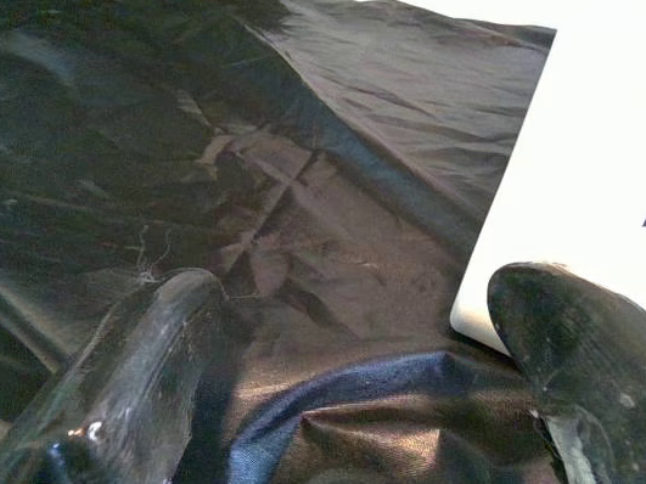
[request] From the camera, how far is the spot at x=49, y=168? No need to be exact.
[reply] 22 cm
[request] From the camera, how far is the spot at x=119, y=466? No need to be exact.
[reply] 6 cm
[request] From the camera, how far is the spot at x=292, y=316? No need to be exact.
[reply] 15 cm
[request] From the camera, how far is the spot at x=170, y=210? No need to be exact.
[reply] 20 cm
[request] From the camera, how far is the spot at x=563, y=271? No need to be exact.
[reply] 8 cm
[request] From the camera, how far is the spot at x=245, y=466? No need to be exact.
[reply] 11 cm
